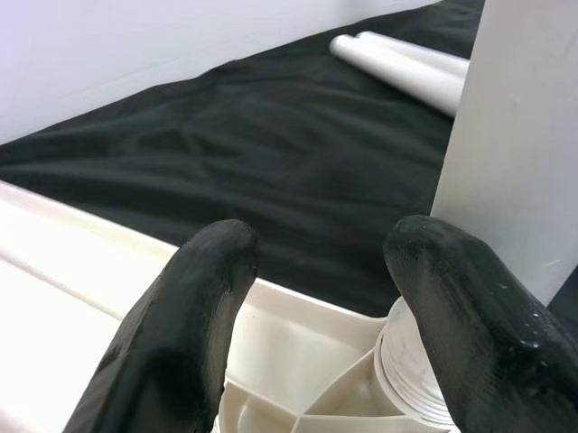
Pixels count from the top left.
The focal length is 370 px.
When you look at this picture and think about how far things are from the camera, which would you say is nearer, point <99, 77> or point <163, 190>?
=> point <163, 190>
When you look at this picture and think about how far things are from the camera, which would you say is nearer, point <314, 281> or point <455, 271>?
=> point <455, 271>
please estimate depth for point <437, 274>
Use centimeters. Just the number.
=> 7.2
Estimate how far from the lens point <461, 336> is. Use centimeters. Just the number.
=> 6.4
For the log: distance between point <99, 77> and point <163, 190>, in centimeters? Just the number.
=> 16.8
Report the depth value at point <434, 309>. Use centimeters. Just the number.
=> 7.3
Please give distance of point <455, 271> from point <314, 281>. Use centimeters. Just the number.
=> 12.3
